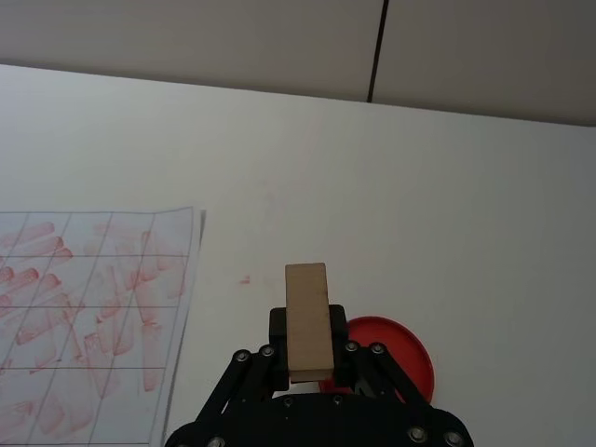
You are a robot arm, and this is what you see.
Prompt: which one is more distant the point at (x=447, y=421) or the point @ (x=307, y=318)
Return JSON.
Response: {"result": "point @ (x=307, y=318)"}

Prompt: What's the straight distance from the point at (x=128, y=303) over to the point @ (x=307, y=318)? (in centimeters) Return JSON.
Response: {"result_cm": 15.4}

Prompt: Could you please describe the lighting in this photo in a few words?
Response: Dim, soft indoor lighting

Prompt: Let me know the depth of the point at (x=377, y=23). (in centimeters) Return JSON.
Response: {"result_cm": 30.2}

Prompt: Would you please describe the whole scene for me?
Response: A black gripper holds a tan, rectangular block above a white tabletop, with a round red object partly hidden behind the gripper. On the left lies a sheet of white paper with grid lines and red smears. Beyond the table is a plain, pale surface with a dark line running down it.

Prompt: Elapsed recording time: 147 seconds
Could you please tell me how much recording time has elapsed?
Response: The elapsed recording time is 147 seconds.

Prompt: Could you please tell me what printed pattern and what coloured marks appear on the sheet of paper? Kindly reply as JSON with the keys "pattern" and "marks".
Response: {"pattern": "grid", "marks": "red smudges"}

